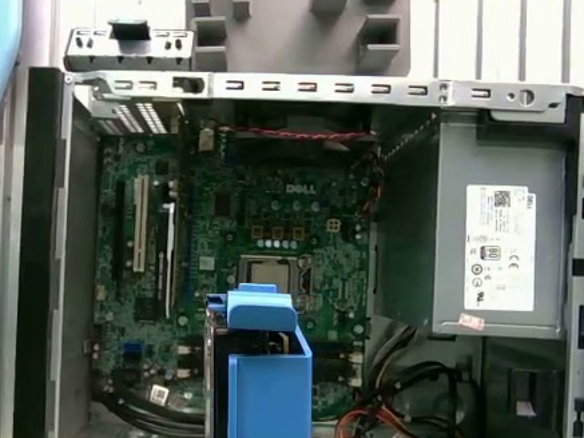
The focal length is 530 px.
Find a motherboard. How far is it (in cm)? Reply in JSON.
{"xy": [211, 211], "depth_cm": 47.6}
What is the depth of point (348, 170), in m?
0.470
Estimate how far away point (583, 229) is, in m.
0.315
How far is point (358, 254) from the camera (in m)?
0.470
